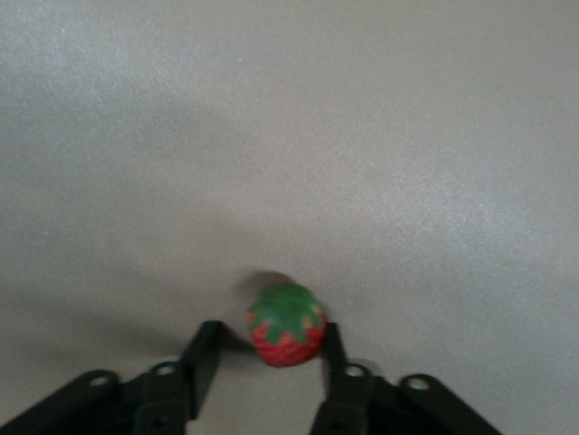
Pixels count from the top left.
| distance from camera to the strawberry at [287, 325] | 12.9 centimetres. |
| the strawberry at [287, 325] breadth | 3.1 centimetres. |
